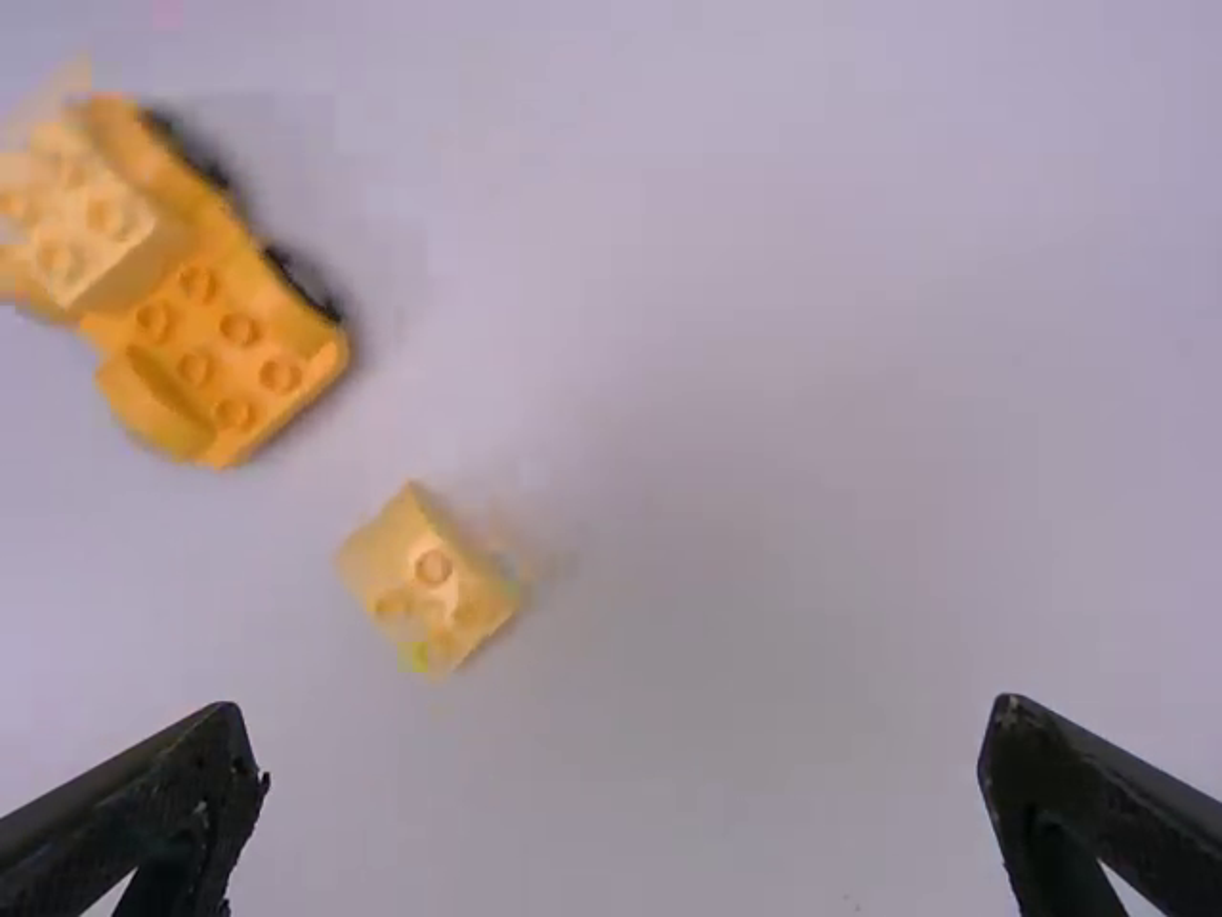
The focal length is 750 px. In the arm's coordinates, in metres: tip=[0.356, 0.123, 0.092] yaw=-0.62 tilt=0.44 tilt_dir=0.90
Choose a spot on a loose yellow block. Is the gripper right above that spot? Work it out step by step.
Loose yellow block: pixel (434, 585)
Going straight down, the gripper lands at: (609, 579)
Error right in the picture ≈ -0.047 m
Error up in the picture ≈ 0.002 m
Picture right, in the arm's axes = (cos(yaw), sin(yaw)) = (cos(-0.62), sin(-0.62)) = (0.814, -0.581)
Picture up, in the arm's axes = (-sin(yaw), cos(yaw)) = (0.581, 0.814)
Move = error right × picture right + error up × picture up = -0.047 × (0.814, -0.581) + 0.002 × (0.581, 0.814) = (-0.037, 0.029) m
Goal = tip + move = (0.356, 0.123) + (-0.037, 0.029) = (0.319, 0.152) m
Length of the move = √((-0.037)² + 0.029²) = 0.047 m
Lined up (within 0.02 m)? 0.047 ≥ 0.02, so no
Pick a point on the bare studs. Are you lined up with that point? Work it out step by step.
Bare studs: pixel (197, 365)
Going straight down, the gripper lands at: (609, 579)
Error right in the picture ≈ -0.107 m
Error up in the picture ≈ 0.061 m
Picture right, in the arm's axes = (cos(yaw), sin(yaw)) = (cos(-0.62), sin(-0.62)) = (0.814, -0.581)
Picture up, in the arm's axes = (-sin(yaw), cos(yaw)) = (0.581, 0.814)
Move = error right × picture right + error up × picture up = -0.107 × (0.814, -0.581) + 0.061 × (0.581, 0.814) = (-0.052, 0.112) m
Goal = tip + move = (0.356, 0.123) + (-0.052, 0.112) = (0.304, 0.235) m
Length of the move = √((-0.052)² + 0.112²) = 0.123 m
Lined up (within 0.02 m)? 0.123 ≥ 0.02, so no
